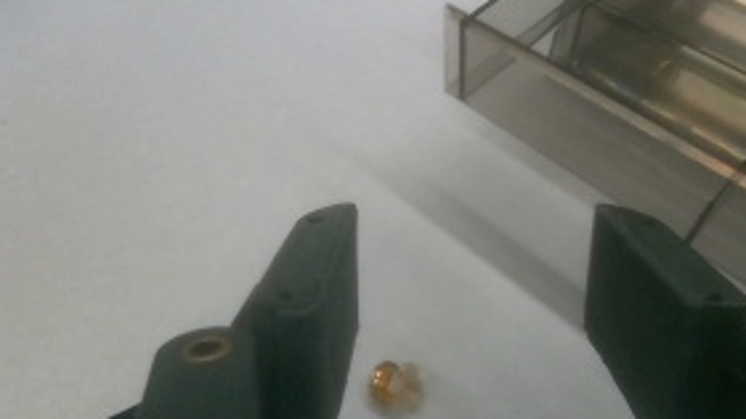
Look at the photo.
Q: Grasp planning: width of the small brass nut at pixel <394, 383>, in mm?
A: It's about 14 mm across.
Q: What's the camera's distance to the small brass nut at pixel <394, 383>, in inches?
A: Somewhere near 5.8 in.
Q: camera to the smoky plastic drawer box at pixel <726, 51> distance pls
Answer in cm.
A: Roughly 17.3 cm.
